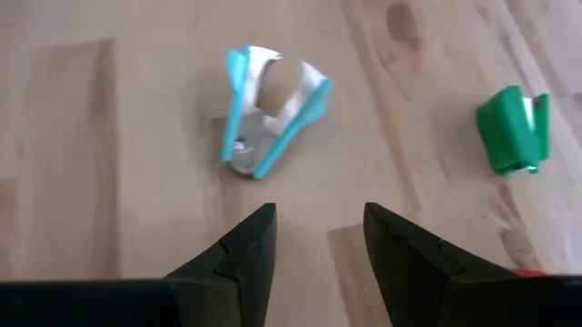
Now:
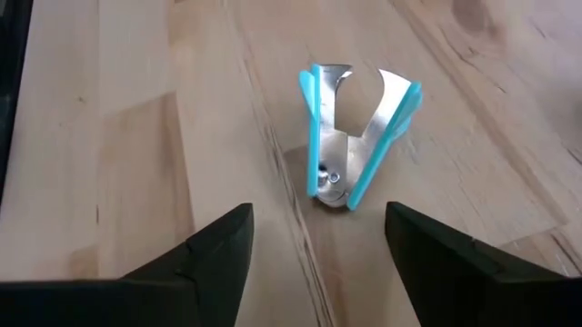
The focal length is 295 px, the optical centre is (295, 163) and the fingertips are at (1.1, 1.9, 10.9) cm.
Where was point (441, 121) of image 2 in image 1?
[353, 115]
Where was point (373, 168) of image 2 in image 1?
[279, 147]
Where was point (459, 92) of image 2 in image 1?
[372, 92]
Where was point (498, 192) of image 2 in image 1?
[380, 181]
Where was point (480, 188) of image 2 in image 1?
[367, 176]
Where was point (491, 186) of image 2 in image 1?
[376, 176]
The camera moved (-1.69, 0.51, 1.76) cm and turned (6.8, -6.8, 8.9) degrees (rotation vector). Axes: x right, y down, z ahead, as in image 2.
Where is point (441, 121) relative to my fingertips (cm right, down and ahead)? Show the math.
Same point in image 1: (353, 115)
Lens distortion: small
With the camera's turn undone = (353, 115) rotated by (-6.8, 6.8, -8.9) degrees = (384, 138)
Parallax in x = 384 − 441 = -57 px
Pixels from centre = 384 − 295 = 89 px
Depth = (focal length × move right − pixels from centre × move ahead) / parallax = (295 × (-1.69) − 89 × 1.76) / (-57) = (-498.55 − 156.64) / (-57) = -655.19 / (-57) = 11.5 cm
Right of the camera = (x − centre x) × depth / focal length = (441 − 295) × 11.5 / 295 = 5.7 cm
Down from the camera = (y − centre y) × depth / focal length = (121 − 163) × 11.5 / 295 = -1.6 cm
Offset = (right, down, depth) − fingertips = (5.7, -1.6, 11.5) − (1.1, 1.9, 10.9) = (4.6, -3.5, 0.6) cm
If I closed now, would that point be between the fingertips? no
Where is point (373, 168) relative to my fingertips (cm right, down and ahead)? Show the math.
Same point in image 1: (279, 147)
Lens distortion: small
With the camera's turn undone = (279, 147) rotated by (-6.8, 6.8, -8.9) degrees = (314, 182)
Parallax in x = 314 − 373 = -59 px
Pixels from centre = 314 − 295 = 19 px
Depth = (focal length × move right − pixels from centre × move ahead) / parallax = (295 × (-1.69) − 19 × 1.76) / (-59) = (-498.55 − 33.44) / (-59) = -531.99 / (-59) = 9.0 cm
Right of the camera = (x − centre x) × depth / focal length = (373 − 295) × 9.0 / 295 = 2.4 cm
Down from the camera = (y − centre y) × depth / focal length = (168 − 163) × 9.0 / 295 = 0.2 cm
Offset = (right, down, depth) − fingertips = (2.4, 0.2, 9.0) − (1.1, 1.9, 10.9) = (1.3, -1.7, -1.9) cm
If I closed now, would that point be between the fingertips? no
